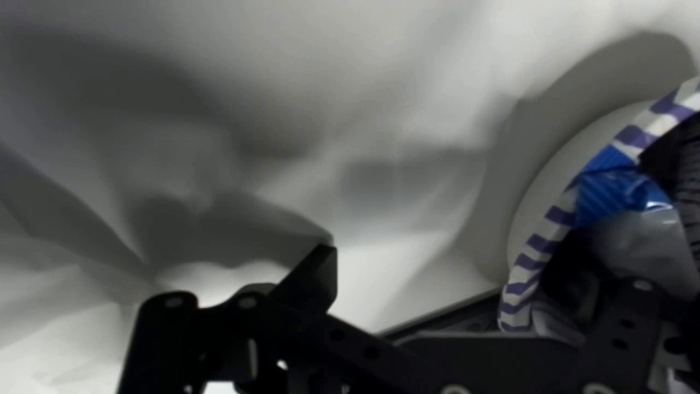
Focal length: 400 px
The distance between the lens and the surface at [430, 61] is 12.3 cm.
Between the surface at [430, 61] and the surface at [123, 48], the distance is 8.2 cm.
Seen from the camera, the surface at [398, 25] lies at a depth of 11.2 cm.
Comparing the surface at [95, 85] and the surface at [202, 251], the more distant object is the surface at [202, 251].
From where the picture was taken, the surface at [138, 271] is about 11.7 cm away.
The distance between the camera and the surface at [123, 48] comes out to 8.7 cm.
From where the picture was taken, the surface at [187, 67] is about 9.4 cm away.
